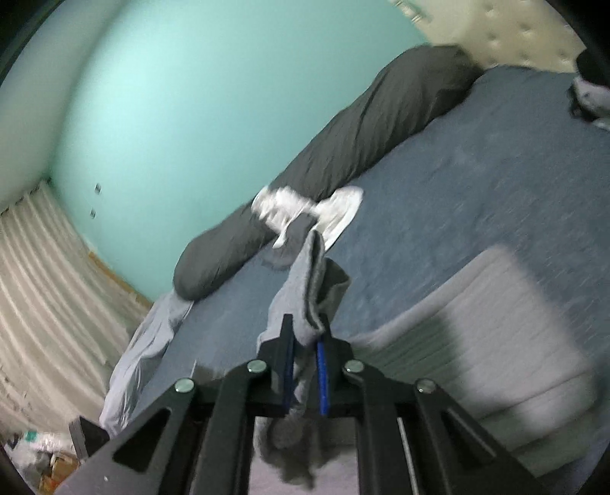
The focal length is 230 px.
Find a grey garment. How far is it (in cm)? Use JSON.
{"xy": [280, 258], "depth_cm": 68.0}
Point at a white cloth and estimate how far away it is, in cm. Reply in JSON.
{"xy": [278, 206], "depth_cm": 85.8}
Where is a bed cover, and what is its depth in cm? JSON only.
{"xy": [492, 169], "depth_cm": 28.9}
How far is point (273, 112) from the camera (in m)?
0.94
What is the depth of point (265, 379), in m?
0.08
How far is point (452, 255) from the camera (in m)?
0.26
